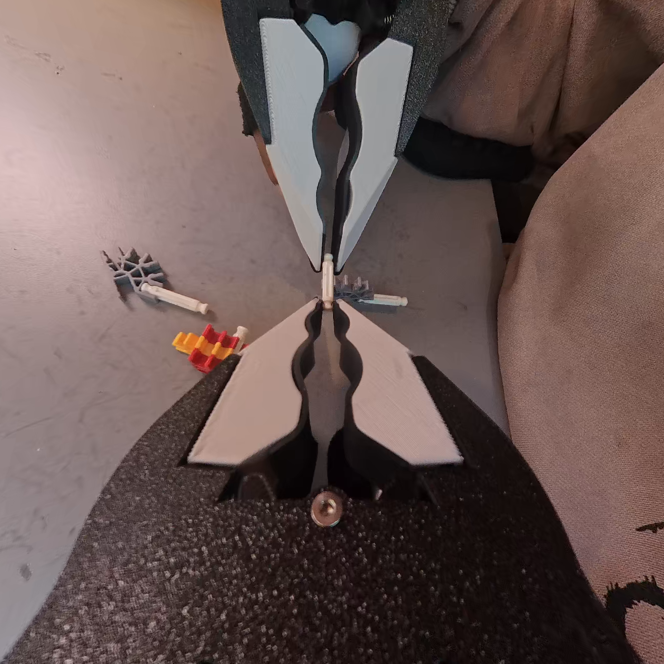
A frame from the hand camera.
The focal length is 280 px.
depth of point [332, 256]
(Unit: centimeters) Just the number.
15.9

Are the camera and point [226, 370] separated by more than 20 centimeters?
No.

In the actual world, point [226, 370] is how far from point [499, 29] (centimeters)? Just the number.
27.9

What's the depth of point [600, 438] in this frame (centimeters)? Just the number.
15.4

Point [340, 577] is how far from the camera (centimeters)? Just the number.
4.4

